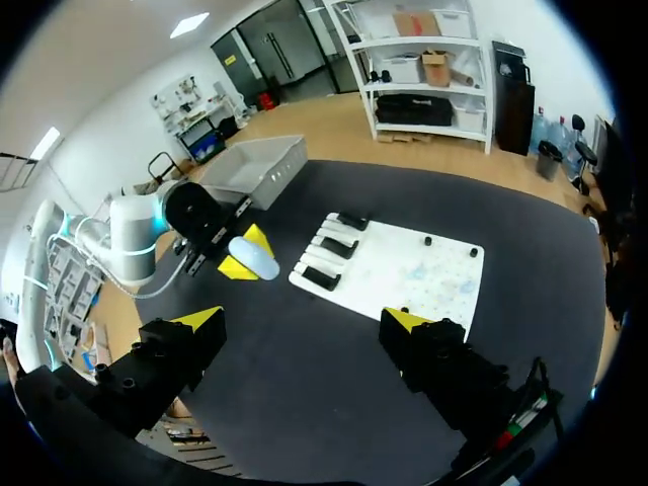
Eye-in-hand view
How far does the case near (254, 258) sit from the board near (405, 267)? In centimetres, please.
About 22.2 centimetres.
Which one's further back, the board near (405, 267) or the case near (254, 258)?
The board.
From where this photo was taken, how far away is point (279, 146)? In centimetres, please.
About 62.4 centimetres.
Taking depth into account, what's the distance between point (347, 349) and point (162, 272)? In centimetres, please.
About 57.3 centimetres.
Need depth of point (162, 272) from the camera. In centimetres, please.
About 53.6 centimetres.
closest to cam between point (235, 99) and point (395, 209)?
Point (395, 209).
